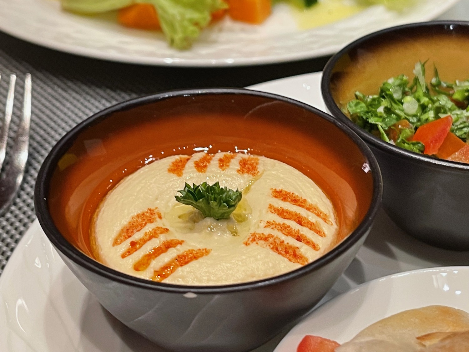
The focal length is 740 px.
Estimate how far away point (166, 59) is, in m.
0.402
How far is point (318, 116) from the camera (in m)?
0.281
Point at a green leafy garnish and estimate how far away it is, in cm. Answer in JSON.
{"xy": [210, 199], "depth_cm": 25.4}
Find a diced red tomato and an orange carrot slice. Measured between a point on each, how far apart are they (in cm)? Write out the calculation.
Diced red tomato: pixel (433, 134), depth ≈ 29.6 cm
Orange carrot slice: pixel (139, 17), depth ≈ 45.9 cm
Offset in the image plane ≈ 16.0 cm
Depth offset = 45.9 - 29.6 = 16.3 cm
Total distance = √(offset in the image plane² + depth offset²) = √(16.0² + 16.3²) = 22.8 cm
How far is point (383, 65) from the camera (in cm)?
33.1
